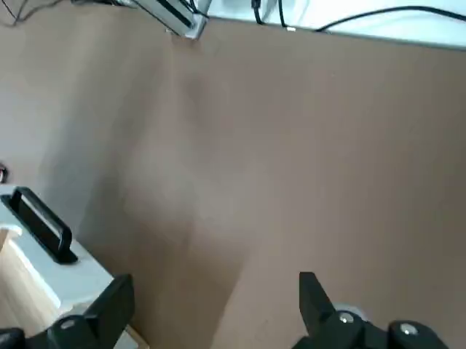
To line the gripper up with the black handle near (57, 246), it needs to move 230 millimetres to the left.
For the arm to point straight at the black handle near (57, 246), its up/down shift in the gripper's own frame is 66 millimetres down.
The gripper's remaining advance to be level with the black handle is 213 millimetres.
